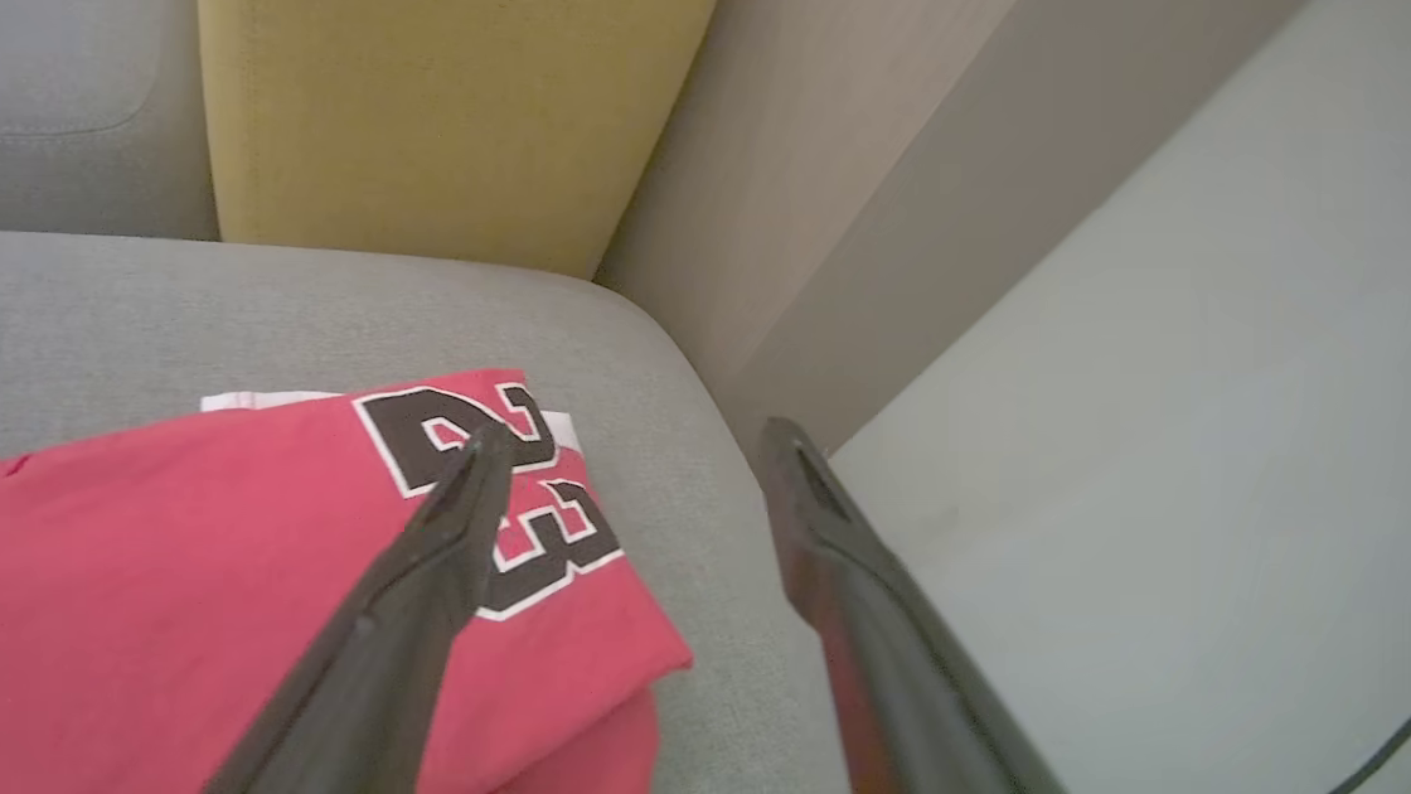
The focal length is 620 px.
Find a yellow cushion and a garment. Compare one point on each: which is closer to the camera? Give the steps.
Yellow cushion: at (455, 27), depth ≈ 35.6 cm
Garment: at (68, 628), depth ≈ 14.6 cm
Depths: 14.6 < 35.6
Closer: garment
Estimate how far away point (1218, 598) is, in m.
0.38
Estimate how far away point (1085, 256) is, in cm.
43.5
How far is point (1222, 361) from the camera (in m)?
0.37
